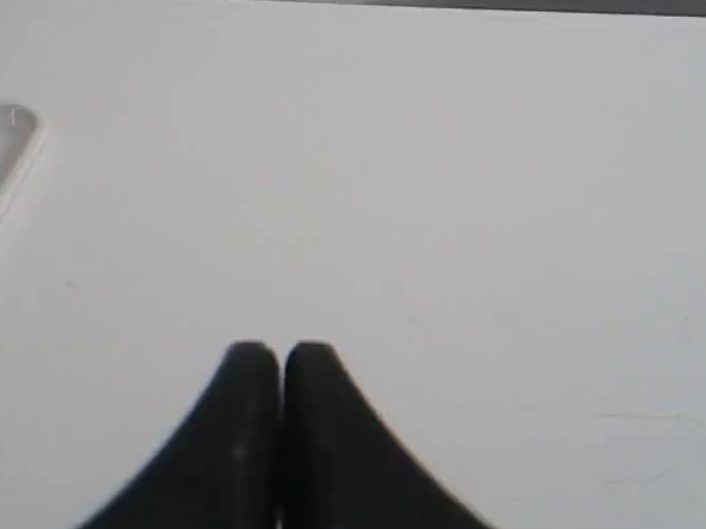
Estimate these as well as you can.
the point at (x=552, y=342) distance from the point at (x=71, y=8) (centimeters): 41.5
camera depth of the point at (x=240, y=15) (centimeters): 66.3
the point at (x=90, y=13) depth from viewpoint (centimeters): 62.9
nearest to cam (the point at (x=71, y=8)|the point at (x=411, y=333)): point at (x=411, y=333)
